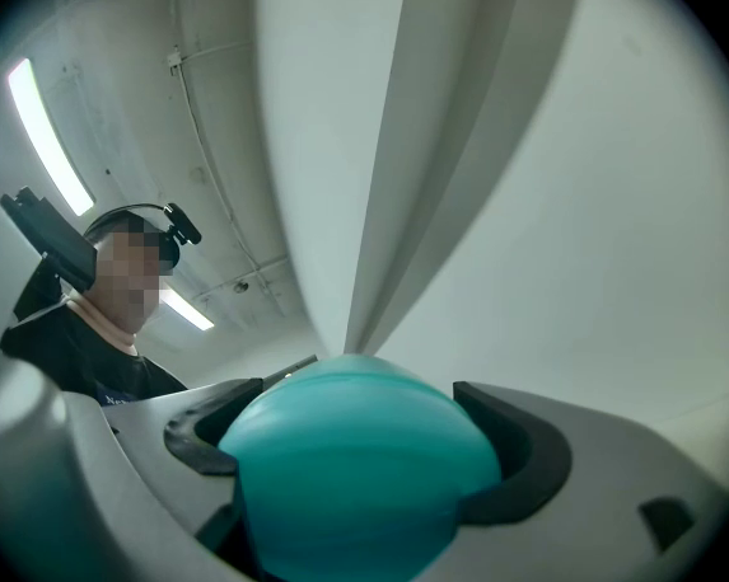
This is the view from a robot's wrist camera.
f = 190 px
### Is the spot at (383, 267) nearer to the camera than the spot at (244, 339), or the other way round? Use a full sentence.
Comparing the spot at (244, 339) with the spot at (383, 267), the nearer to the camera is the spot at (383, 267).

### What is the distance between the camera and the spot at (517, 339)? Tell me briefly.
The spot at (517, 339) is at a depth of 0.37 metres.

### I'd like the distance from the camera to the spot at (215, 261). Tell me briefly.
The scene depth at the spot at (215, 261) is 2.11 metres.

### Depth to the spot at (215, 275), please. Use a full sentence.
The range from the camera to the spot at (215, 275) is 2.24 metres.

